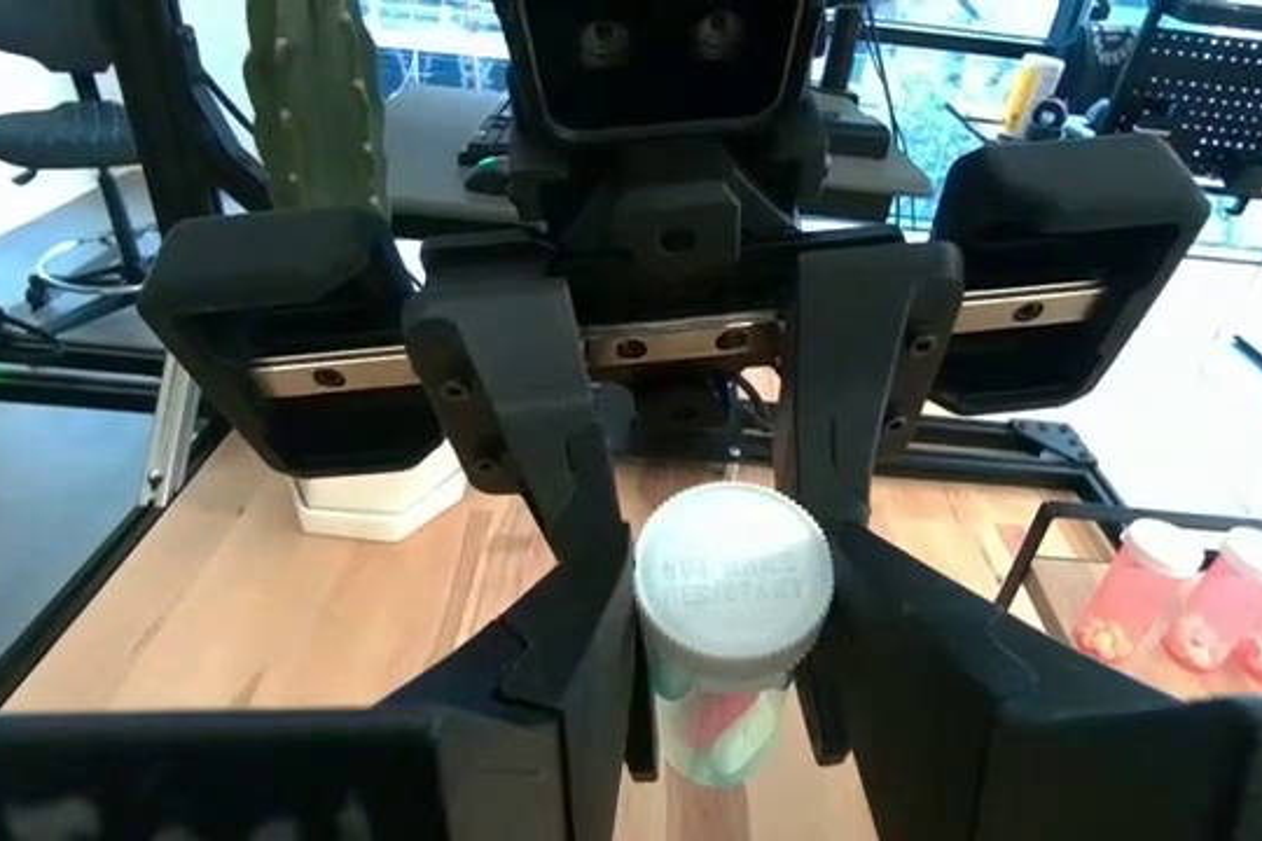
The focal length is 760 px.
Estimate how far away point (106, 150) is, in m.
1.968
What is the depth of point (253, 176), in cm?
52.5
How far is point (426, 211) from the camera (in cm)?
91.0
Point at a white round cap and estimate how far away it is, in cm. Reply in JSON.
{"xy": [732, 573], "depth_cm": 9.2}
